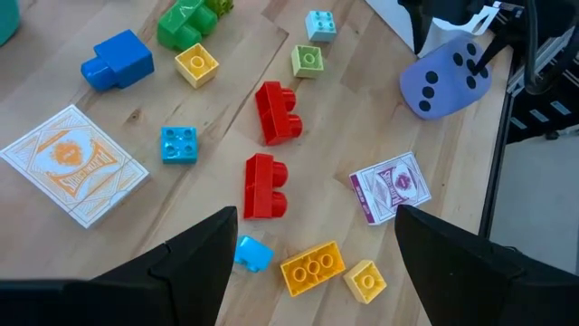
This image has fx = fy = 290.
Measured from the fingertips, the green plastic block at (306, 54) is 28.7 cm away.
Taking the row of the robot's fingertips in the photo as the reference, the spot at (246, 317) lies below it.
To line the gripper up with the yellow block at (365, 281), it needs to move 6.7 cm to the right.
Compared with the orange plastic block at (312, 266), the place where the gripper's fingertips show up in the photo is higher.
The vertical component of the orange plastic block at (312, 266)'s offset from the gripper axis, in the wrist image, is 14.1 cm down.
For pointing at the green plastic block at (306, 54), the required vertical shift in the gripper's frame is up.
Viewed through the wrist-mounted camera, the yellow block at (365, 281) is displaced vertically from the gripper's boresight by 16.7 cm down.
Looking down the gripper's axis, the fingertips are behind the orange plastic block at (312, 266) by 14.6 cm.
